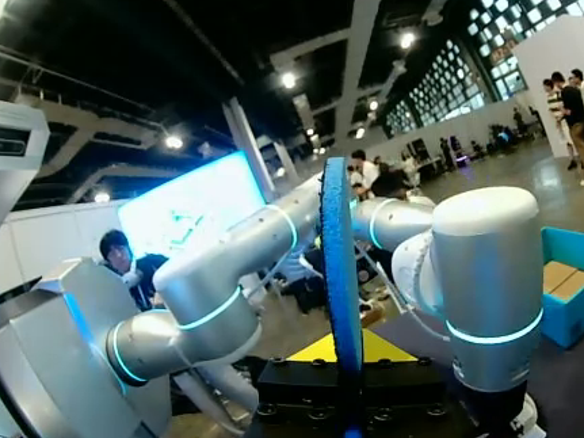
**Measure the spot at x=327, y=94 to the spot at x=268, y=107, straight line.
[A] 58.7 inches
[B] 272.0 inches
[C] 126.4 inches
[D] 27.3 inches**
A

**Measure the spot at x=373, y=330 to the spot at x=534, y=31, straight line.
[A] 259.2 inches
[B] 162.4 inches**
A

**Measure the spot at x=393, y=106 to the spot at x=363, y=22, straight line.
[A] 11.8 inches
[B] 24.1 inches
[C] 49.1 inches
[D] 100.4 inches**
D

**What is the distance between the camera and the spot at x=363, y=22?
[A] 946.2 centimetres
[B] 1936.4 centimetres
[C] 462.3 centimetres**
C

